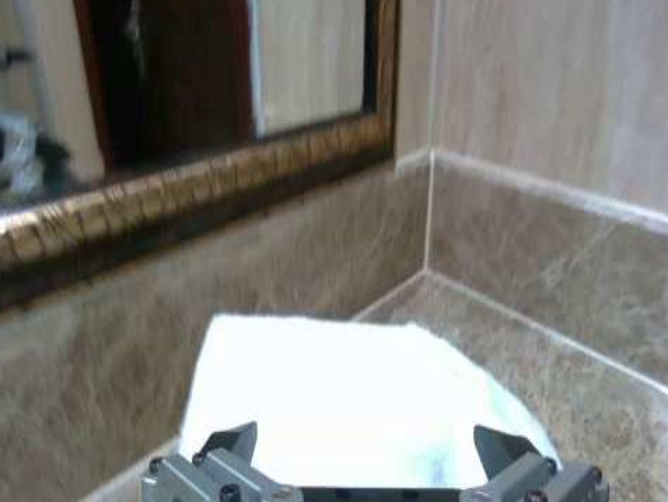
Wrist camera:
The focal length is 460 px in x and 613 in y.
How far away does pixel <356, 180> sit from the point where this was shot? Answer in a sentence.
Along the camera's viewing axis, pixel <356, 180> is 17.8 inches out.

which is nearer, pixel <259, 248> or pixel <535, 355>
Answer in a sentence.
Measured from the camera, the closer of pixel <259, 248> and pixel <535, 355> is pixel <259, 248>.

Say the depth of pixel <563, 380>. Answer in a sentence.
The camera is separated from pixel <563, 380> by 16.7 inches.

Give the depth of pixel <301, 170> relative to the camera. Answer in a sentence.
The depth of pixel <301, 170> is 15.5 inches.

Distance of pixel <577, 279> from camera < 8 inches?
no

